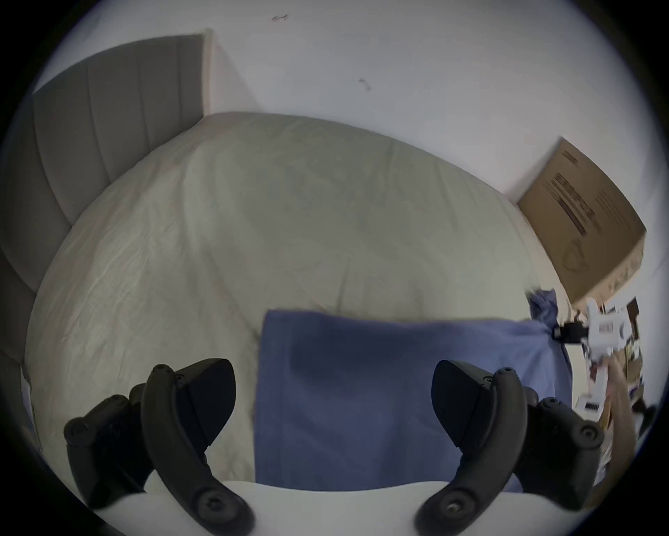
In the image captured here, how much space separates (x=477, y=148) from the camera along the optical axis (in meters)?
0.570

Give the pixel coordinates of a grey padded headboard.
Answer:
(91, 127)

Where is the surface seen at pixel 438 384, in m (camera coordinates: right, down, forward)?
(0.053, 0.058, 0.080)

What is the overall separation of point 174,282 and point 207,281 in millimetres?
40

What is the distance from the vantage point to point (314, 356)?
15.8cm

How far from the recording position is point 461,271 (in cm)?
26.5

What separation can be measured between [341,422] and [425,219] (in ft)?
1.060

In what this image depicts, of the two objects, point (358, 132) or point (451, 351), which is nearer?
point (451, 351)

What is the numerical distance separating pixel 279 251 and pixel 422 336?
0.179 metres

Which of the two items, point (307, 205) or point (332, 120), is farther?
point (332, 120)

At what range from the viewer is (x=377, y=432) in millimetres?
128

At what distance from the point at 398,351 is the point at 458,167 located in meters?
0.787

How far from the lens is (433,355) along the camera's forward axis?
0.179 m

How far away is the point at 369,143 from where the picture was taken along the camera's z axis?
48.9cm

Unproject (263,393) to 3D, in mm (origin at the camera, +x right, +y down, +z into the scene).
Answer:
(-56, 98, 130)

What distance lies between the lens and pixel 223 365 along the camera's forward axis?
7.8cm

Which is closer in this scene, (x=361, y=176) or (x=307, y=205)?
(x=307, y=205)

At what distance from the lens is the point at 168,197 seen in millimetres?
222
